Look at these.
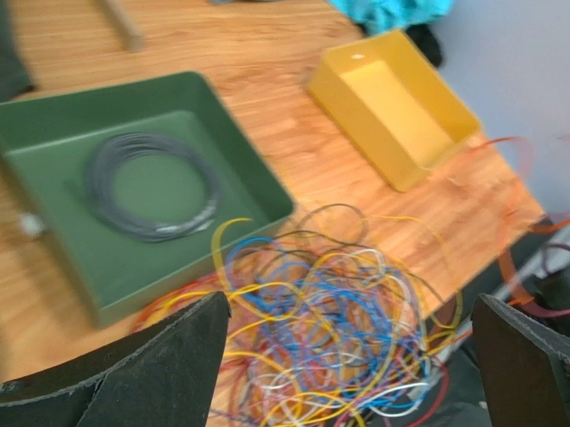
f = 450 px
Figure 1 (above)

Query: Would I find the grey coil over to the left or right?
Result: Left.
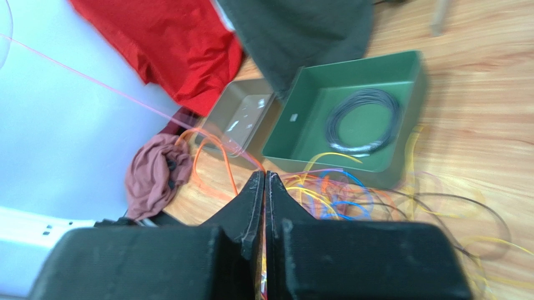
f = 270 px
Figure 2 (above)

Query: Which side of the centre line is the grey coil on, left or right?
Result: Right.
